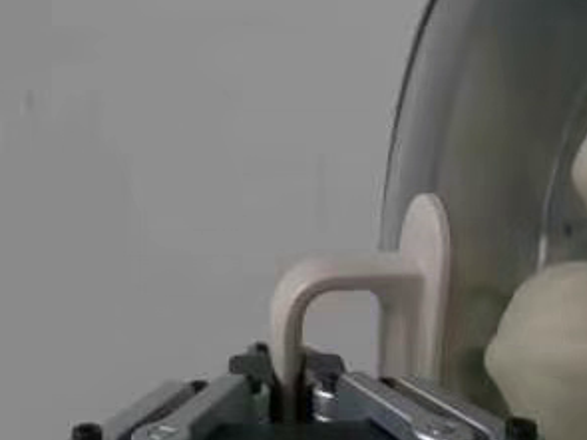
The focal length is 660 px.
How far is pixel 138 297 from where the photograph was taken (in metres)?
0.491

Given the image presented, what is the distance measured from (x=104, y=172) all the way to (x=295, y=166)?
142mm

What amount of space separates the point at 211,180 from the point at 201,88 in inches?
2.65

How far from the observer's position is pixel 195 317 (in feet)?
1.627

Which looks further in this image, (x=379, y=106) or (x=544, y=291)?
(x=379, y=106)

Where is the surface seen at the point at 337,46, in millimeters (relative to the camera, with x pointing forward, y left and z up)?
(477, -31, 126)

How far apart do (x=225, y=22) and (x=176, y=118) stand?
78mm

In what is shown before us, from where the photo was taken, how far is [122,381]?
1.633 ft

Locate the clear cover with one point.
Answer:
(502,74)

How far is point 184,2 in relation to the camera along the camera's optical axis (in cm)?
46.4

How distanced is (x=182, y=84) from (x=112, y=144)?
0.068 m

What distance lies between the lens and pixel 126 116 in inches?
18.67

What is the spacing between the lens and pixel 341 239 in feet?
1.628

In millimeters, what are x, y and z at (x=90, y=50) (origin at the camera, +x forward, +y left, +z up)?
(466, 149, 124)

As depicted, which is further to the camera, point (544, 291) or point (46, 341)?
point (46, 341)

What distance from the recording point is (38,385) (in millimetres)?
494

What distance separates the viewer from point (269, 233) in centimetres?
49.2

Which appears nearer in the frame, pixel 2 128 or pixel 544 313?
pixel 544 313
